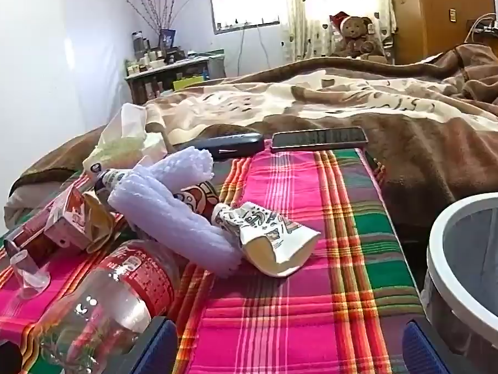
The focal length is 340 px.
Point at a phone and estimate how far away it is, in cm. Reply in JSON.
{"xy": [323, 139], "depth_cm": 54.0}
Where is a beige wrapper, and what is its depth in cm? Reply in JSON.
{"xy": [289, 245], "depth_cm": 28.3}
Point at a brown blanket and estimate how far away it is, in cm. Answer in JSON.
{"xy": [454, 129], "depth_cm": 70.1}
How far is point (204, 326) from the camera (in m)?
0.232
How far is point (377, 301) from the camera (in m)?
0.234
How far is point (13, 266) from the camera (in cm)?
26.8
